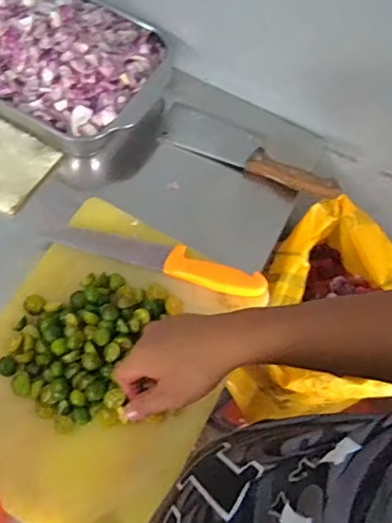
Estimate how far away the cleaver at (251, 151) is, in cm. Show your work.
Edge pixels: (164, 119), (340, 190)
Physical size across the view ~ 30.8 cm
Apparent size = sqrt((340 - 164)**2 + (190 - 119)**2) = 190 px
Focal length ~ 540 px
Depth = focal length * physical size / apparent size = 540 * 30.8 / 190 = 87.5 cm
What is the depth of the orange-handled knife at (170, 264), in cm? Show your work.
Edge pixels: (54, 232), (266, 297)
Physical size across the view ~ 31.2 cm
Apparent size = sqrt((266 - 54)**2 + (297 - 232)**2) = 222 px
Depth = focal length * physical size / apparent size = 540 * 31.2 / 222 = 75.9 cm
